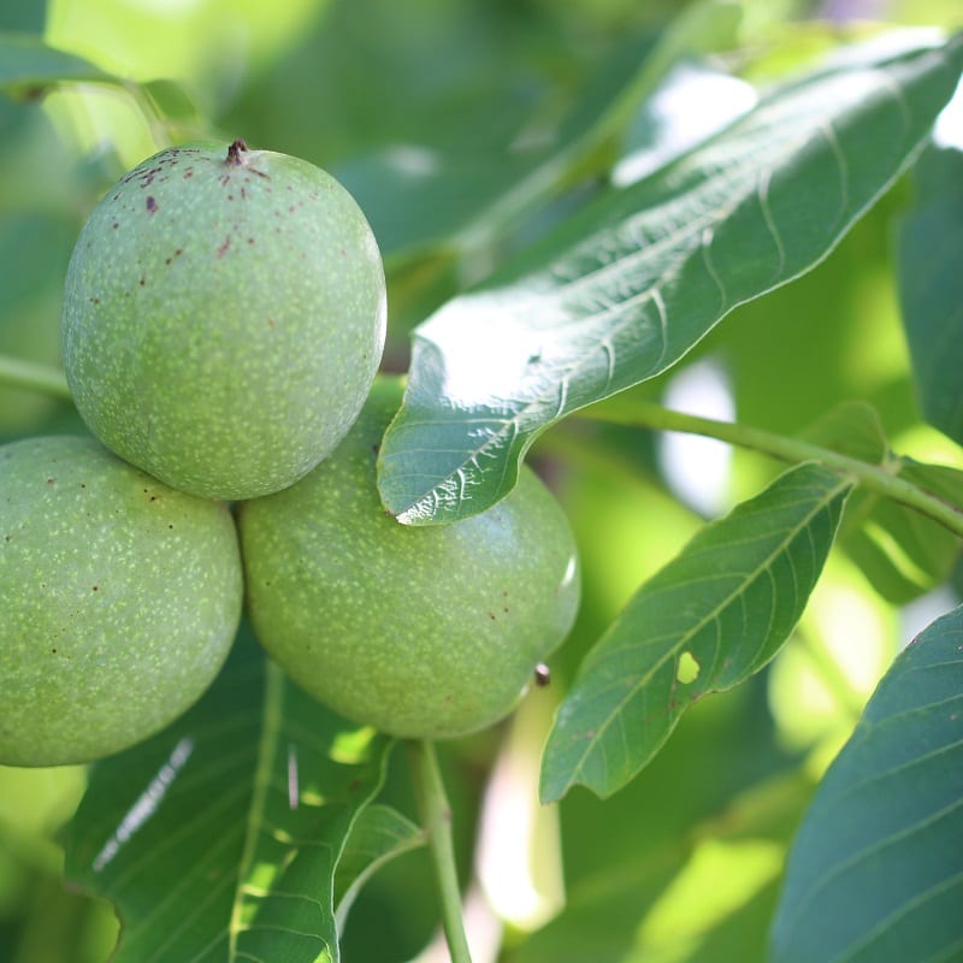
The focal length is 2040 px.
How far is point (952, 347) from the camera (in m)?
0.294
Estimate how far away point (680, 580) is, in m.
0.265
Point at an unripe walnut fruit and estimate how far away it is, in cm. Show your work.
Location: (407, 592)
Opposite edges: (242, 541), (560, 642)
Apparent size = sqrt((560 - 242)^2 + (642 - 541)^2) = 334 px
True size ≈ 4.4 cm
Depth = focal length * true size / apparent size = 2040 * 4.4 / 334 = 26.9 cm
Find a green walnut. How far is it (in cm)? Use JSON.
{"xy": [59, 602], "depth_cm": 26.0}
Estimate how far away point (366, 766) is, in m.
0.289
